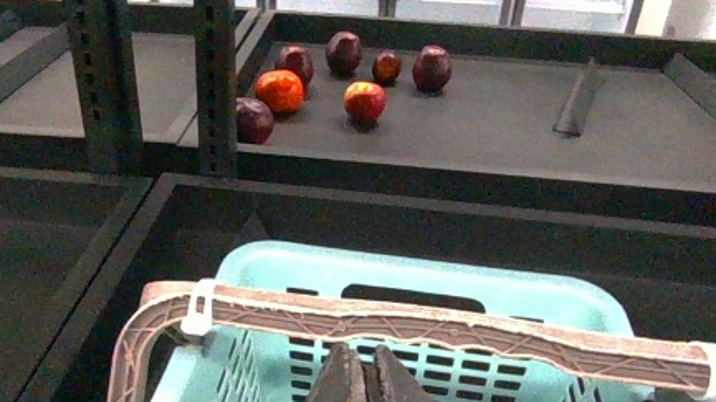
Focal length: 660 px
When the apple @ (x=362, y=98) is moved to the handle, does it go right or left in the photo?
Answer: right
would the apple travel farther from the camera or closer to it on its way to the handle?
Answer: closer
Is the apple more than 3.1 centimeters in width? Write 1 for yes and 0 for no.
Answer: 1
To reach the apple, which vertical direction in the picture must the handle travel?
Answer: up
